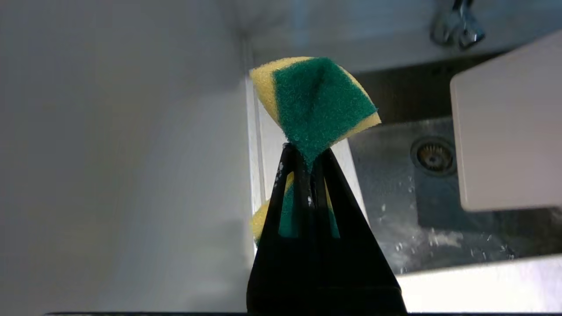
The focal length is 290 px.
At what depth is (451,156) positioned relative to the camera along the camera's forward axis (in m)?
0.684

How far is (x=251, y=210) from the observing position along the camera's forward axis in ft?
1.492
